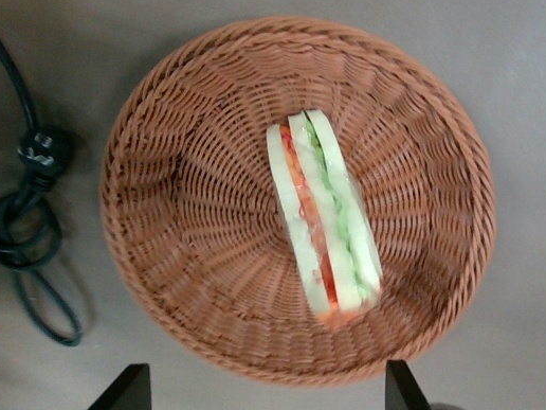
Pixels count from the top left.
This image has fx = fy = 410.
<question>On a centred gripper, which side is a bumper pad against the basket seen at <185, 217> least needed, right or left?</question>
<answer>Right</answer>
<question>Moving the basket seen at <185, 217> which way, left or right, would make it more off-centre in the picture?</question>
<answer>Left</answer>
